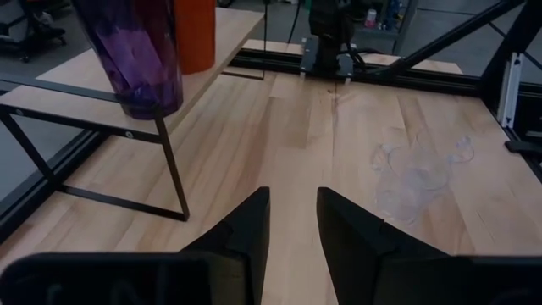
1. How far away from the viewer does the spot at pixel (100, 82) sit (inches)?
12.7 inches
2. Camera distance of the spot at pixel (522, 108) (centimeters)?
62.9 centimeters
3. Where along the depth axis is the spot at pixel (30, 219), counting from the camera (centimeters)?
35.0 centimeters
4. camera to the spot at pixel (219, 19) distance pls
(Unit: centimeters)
51.7 centimeters
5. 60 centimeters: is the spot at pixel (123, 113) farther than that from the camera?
no
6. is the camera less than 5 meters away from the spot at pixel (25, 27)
yes
